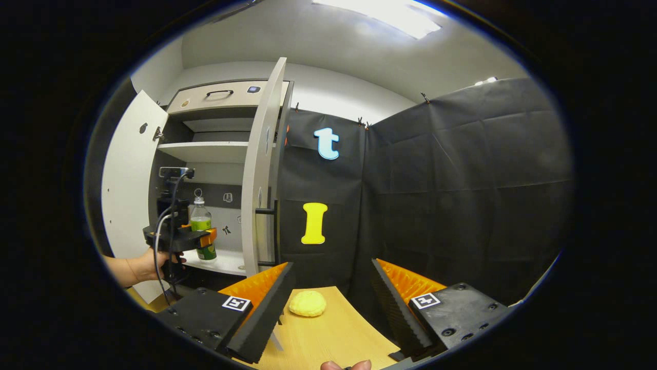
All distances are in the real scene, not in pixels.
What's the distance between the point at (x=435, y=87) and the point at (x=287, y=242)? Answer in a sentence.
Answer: As the crow flies, the point at (x=435, y=87) to the point at (x=287, y=242) is 357.4 cm.
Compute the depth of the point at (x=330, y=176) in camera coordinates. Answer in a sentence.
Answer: Measured from the camera, the point at (x=330, y=176) is 123.5 cm away.
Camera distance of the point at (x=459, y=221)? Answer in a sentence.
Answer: The point at (x=459, y=221) lies at roughly 56.4 cm from the camera.
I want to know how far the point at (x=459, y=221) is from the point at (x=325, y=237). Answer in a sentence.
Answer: A string stretched from the point at (x=459, y=221) to the point at (x=325, y=237) would measure 90.5 cm.
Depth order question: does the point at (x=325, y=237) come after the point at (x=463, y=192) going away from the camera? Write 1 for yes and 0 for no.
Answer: 1
